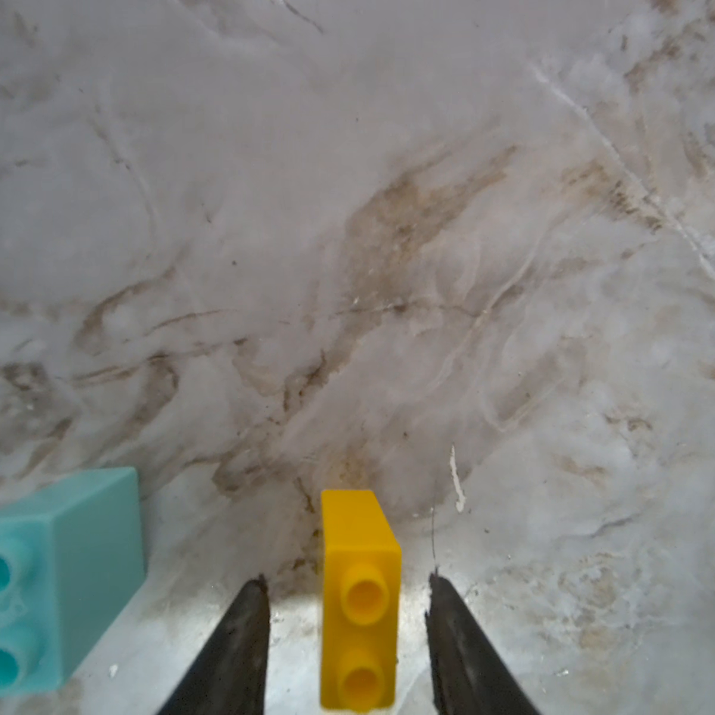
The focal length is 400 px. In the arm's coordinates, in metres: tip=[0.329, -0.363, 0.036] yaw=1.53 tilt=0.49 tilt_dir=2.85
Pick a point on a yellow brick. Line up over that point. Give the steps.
Yellow brick: at (358, 558)
Spot straight below the gripper: (350, 599)
Offset right in the image ≈ -0.001 m
Offset up in the image ≈ 0.016 m
Image right, in the arm's axes = (cos(yaw), sin(yaw)) = (cos(1.53), sin(1.53)) = (0.041, 0.999)
Image up, in the arm's axes = (-sin(yaw), cos(yaw)) = (-0.999, 0.041)
Move = offset right · image right + offset up · image up = -0.001 · (0.041, 0.999) + 0.016 · (-0.999, 0.041) = (-0.016, 0.000) m
Target = tip + move = (0.329, -0.363) + (-0.016, 0.000) = (0.313, -0.363) m
Length of the move = √((-0.016)² + 0.000²) = 0.016 m
Lined up before the move (within 0.02 m)? 0.016 < 0.02, so yes
